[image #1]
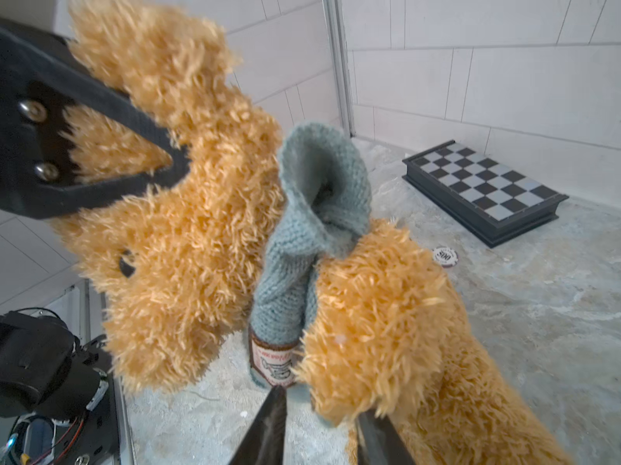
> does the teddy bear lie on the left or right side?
left
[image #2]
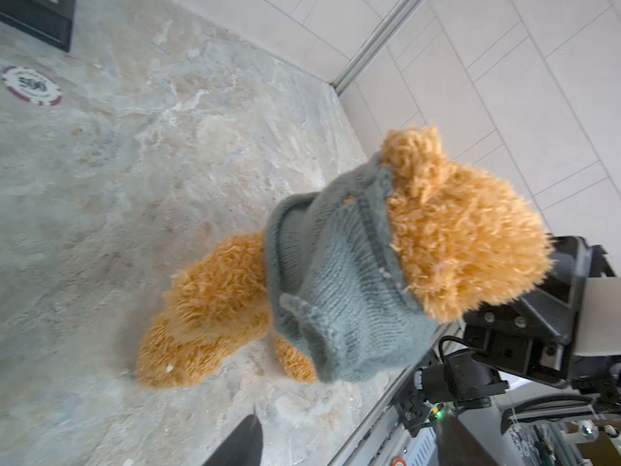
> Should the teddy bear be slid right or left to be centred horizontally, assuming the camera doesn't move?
left
